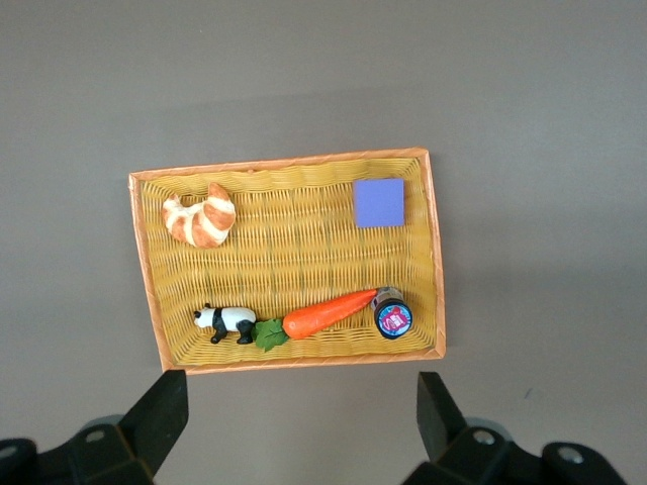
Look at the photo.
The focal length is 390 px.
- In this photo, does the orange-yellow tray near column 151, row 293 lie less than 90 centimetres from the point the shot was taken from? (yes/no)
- Yes.
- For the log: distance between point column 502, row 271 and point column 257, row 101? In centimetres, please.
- 43.6 centimetres.
